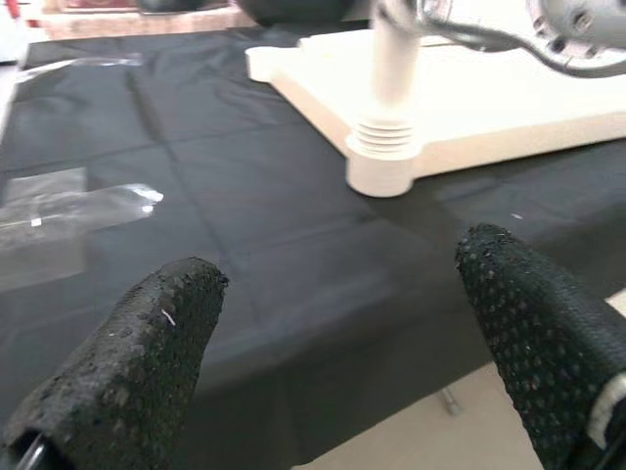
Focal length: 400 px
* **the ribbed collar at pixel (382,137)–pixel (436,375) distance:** 18 cm
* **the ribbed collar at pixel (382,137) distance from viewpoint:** 30 cm
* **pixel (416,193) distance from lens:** 33 cm
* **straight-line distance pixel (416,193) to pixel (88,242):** 24 cm
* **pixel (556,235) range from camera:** 29 cm
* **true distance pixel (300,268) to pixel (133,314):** 19 cm
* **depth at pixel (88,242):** 26 cm
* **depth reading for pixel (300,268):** 25 cm
